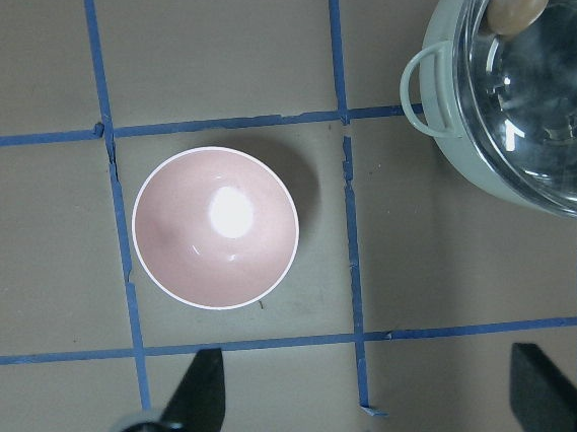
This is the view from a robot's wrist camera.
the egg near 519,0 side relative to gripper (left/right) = right
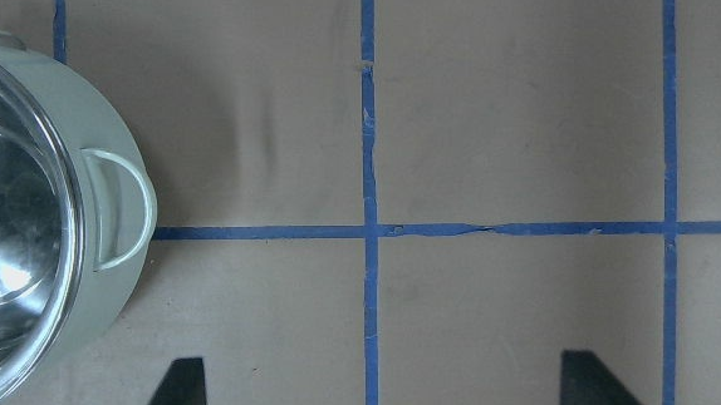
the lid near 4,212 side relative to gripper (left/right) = left
